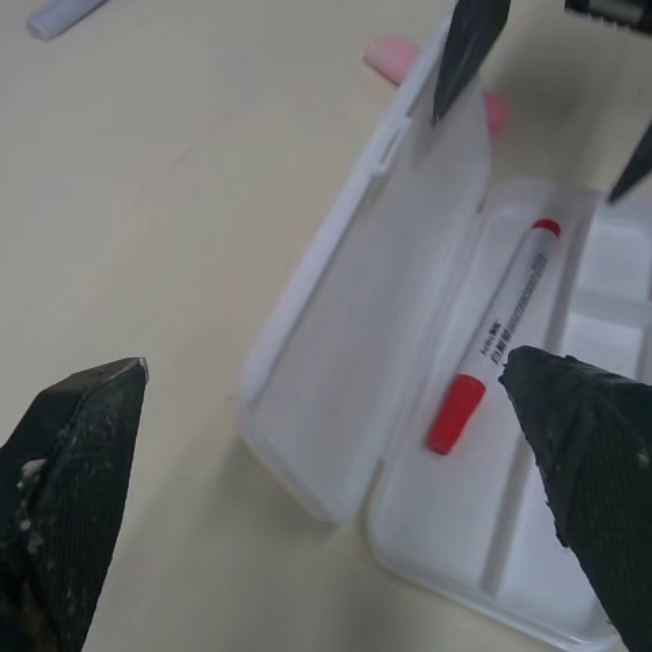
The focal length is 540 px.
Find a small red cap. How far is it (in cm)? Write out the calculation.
Location: (466, 393)
Edges: (436, 452), (473, 377)
Apparent size = sqrt((473 - 436)^2 + (452 - 377)^2) = 84 px
Real size ≈ 3.3 cm
Depth = focal length * real size / apparent size = 540 * 3.3 / 84 = 21.2 cm
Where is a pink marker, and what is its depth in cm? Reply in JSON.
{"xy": [484, 359], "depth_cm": 21.6}
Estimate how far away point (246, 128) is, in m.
0.33
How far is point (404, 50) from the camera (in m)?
0.33
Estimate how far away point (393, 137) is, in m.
0.15
